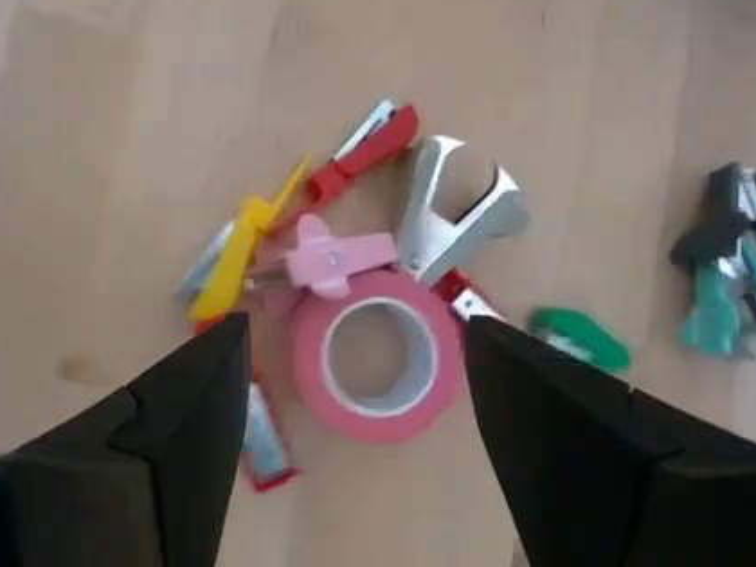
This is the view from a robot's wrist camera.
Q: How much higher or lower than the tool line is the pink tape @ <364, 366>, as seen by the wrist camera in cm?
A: 6.9 down
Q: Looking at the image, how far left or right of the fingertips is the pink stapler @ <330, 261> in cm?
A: 0.4 left
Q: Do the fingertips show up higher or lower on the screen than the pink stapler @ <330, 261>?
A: Lower.
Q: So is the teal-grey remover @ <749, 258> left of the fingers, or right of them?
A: right
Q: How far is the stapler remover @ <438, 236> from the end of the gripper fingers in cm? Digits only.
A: 11.9
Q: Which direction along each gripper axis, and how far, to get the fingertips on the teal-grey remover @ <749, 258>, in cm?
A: 17.5 right / 3.6 down / 13.1 forward
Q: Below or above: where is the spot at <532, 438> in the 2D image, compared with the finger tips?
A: Below.
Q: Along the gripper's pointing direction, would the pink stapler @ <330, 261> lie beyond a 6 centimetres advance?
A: Yep.
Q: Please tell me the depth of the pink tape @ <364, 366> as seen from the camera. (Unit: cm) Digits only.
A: 22.7
